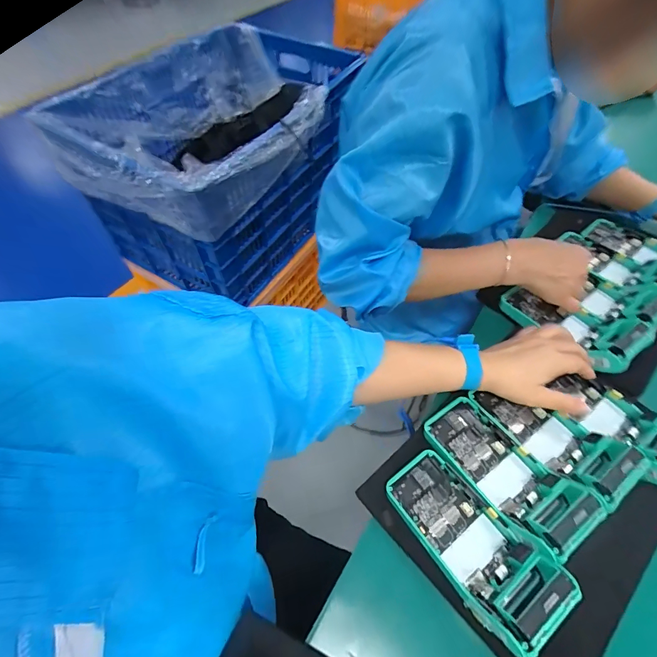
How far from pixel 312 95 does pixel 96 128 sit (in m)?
0.465

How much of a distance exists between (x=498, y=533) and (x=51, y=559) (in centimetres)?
38.2

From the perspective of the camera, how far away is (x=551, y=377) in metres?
0.417

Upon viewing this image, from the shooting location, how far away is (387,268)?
1.508 feet

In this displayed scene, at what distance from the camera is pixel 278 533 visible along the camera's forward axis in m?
0.585

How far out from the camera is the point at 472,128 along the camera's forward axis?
382 mm

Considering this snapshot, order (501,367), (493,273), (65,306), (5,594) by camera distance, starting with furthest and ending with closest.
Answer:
1. (493,273)
2. (501,367)
3. (65,306)
4. (5,594)

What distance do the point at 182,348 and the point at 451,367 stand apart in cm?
29.9

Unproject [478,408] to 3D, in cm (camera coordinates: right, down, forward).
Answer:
(18.5, 9.9, 44.6)

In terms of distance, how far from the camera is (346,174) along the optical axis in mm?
413

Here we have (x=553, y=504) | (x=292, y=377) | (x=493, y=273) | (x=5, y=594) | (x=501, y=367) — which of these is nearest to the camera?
(x=5, y=594)

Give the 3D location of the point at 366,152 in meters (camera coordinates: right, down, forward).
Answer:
(0.042, -0.195, 0.399)

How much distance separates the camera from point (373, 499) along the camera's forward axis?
1.303 ft

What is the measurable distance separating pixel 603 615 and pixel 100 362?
486mm

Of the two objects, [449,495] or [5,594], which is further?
[449,495]

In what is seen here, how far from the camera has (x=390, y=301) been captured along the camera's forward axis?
1.570ft

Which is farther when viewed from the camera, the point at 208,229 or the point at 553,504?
the point at 208,229

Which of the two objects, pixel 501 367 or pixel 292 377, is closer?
pixel 292 377

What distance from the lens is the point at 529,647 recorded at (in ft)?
0.934

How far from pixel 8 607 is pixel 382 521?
325 millimetres

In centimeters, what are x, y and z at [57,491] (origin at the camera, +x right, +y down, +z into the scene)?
(-11.3, 6.8, 15.0)

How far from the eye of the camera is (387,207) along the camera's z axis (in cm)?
42.9

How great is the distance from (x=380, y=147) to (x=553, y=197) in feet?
1.518
